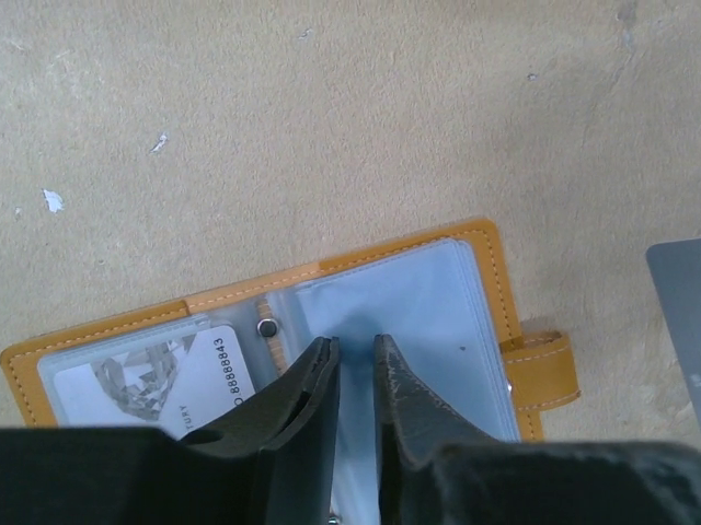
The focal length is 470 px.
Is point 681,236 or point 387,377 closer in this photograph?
point 387,377

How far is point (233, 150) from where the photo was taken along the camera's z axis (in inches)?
5.76

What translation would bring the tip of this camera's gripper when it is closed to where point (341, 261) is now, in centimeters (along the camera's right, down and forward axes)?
(-0.5, -2.7, 0.3)

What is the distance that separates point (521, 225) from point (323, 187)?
0.066 m

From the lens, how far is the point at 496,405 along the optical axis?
5.87 inches

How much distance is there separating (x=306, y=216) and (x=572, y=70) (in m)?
0.096

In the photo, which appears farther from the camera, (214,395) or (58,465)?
(214,395)

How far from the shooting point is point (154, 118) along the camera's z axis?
14.5 centimetres

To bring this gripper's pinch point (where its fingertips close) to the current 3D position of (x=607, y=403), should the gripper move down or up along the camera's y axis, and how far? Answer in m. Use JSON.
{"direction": "down", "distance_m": 0.024}

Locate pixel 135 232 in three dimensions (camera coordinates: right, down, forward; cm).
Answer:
(-6.6, -0.9, 14.9)

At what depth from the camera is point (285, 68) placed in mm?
143

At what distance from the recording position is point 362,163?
0.148 m

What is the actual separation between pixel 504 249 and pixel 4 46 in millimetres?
161

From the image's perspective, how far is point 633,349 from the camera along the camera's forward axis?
0.518ft

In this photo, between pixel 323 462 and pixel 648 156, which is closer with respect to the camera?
pixel 323 462

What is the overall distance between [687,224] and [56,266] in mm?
206

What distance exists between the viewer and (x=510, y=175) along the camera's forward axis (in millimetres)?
149

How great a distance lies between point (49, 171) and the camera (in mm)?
146

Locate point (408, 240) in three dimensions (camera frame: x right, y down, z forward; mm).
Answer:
(19, -7, 151)

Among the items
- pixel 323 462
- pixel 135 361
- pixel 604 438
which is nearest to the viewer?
pixel 323 462

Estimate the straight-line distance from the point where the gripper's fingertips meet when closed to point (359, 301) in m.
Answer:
0.014

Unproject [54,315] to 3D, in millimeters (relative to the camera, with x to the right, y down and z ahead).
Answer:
(-92, 17, 152)

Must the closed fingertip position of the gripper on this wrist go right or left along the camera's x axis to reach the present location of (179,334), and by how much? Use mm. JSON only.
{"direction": "left", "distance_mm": 52}

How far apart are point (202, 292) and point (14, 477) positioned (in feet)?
0.402

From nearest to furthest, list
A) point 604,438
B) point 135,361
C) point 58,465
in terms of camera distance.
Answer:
point 58,465 → point 135,361 → point 604,438

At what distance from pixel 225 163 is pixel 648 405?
0.167 metres

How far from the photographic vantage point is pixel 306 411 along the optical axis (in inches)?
3.33
